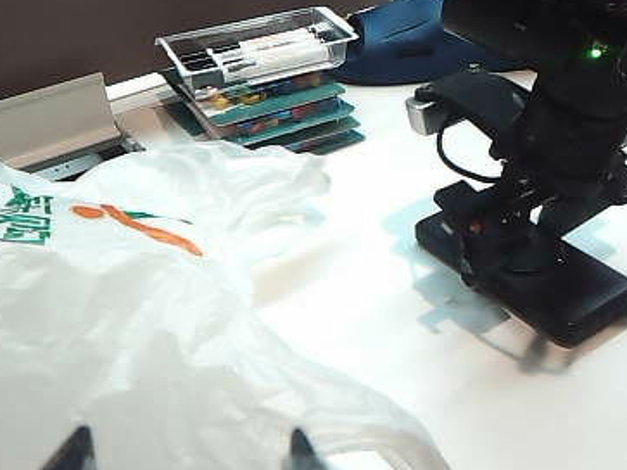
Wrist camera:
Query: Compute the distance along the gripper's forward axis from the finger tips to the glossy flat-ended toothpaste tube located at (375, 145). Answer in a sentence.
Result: I can't spot any glossy flat-ended toothpaste tube.
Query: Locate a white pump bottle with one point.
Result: I don't see a white pump bottle.
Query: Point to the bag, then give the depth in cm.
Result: (9, 332), 33.4 cm
